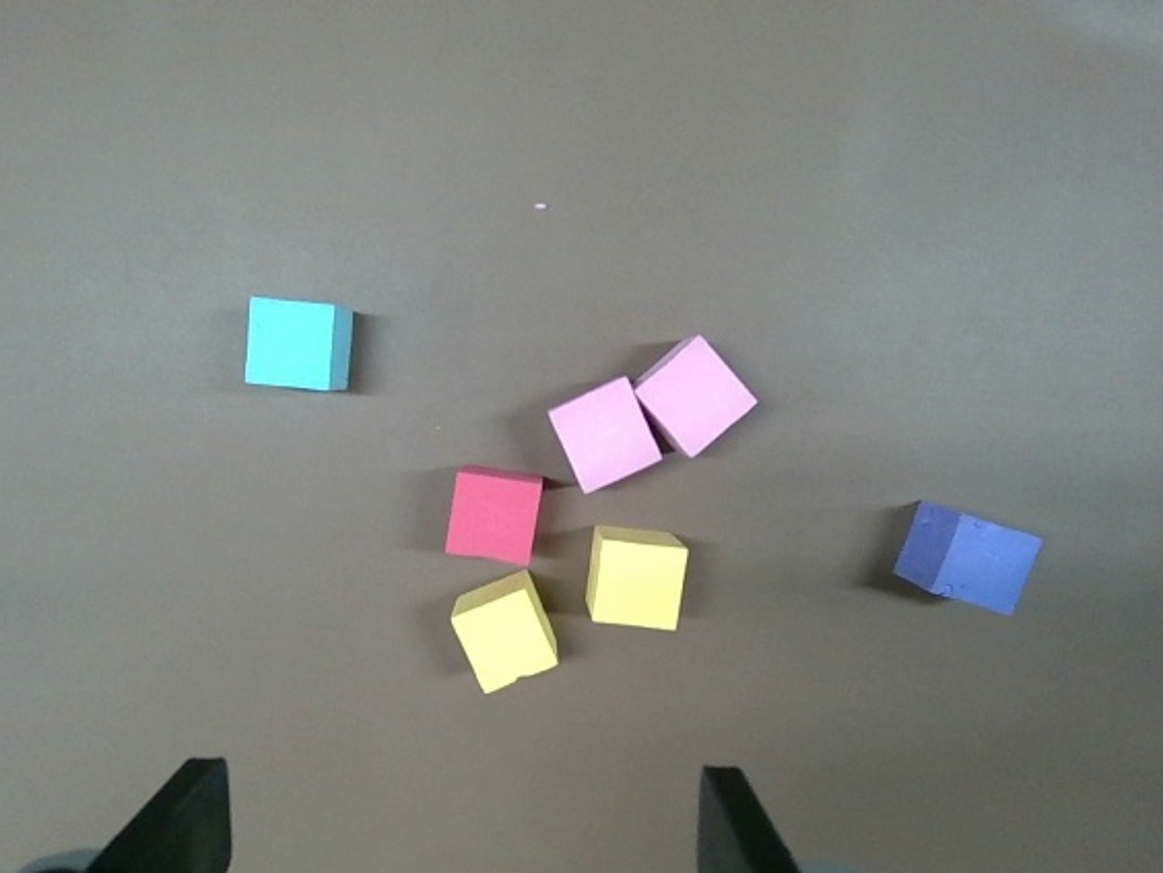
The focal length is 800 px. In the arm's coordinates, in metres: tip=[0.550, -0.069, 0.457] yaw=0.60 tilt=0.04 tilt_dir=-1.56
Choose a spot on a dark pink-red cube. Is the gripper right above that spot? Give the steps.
Dark pink-red cube: at (497, 504)
Spot straight below the gripper: (514, 523)
Gap right in the picture ≈ -0.011 m
Gap up in the picture ≈ 0.014 m
Picture right, in the arm's axes = (cos(yaw), sin(yaw)) = (cos(0.60), sin(0.60)) = (0.825, 0.565)
Picture up, in the arm's axes = (-sin(yaw), cos(yaw)) = (-0.565, 0.825)
Move = gap right × picture right + gap up × picture up = -0.011 × (0.825, 0.565) + 0.014 × (-0.565, 0.825) = (-0.017, 0.005) m
New position = tip + move = (0.550, -0.069) + (-0.017, 0.005) = (0.533, -0.064) m
Distance to move = √((-0.017)² + 0.005²) = 0.018 m
Lined up (within 0.02 m)? 0.018 < 0.02, so yes
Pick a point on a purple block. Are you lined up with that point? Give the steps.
Purple block: at (603, 432)
Spot straight below the gripper: (514, 523)
Gap right in the picture ≈ 0.063 m
Gap up in the picture ≈ 0.064 m
Picture right, in the arm's axes = (cos(yaw), sin(yaw)) = (cos(0.60), sin(0.60)) = (0.825, 0.565)
Picture up, in the arm's axes = (-sin(yaw), cos(yaw)) = (-0.565, 0.825)
Move = gap right × picture right + gap up × picture up = 0.063 × (0.825, 0.565) + 0.064 × (-0.565, 0.825) = (0.016, 0.088) m
New position = tip + move = (0.550, -0.069) + (0.016, 0.088) = (0.566, 0.019) m
Distance to move = √(0.016² + 0.088²) = 0.089 m
Lined up (within 0.02 m)? 0.089 ≥ 0.02, so no
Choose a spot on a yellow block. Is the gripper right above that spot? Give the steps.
Yellow block: at (502, 628)
Spot straight below the gripper: (514, 523)
Gap right in the picture ≈ -0.010 m
Gap up in the picture ≈ -0.077 m
Picture right, in the arm's axes = (cos(yaw), sin(yaw)) = (cos(0.60), sin(0.60)) = (0.825, 0.565)
Picture up, in the arm's axes = (-sin(yaw), cos(yaw)) = (-0.565, 0.825)
Move = gap right × picture right + gap up × picture up = -0.010 × (0.825, 0.565) + (-0.077) × (-0.565, 0.825) = (0.035, -0.069) m
New position = tip + move = (0.550, -0.069) + (0.035, -0.069) = (0.585, -0.138) m
Distance to move = √(0.035² + (-0.069)²) = 0.077 m
Lined up (within 0.02 m)? 0.077 ≥ 0.02, so no
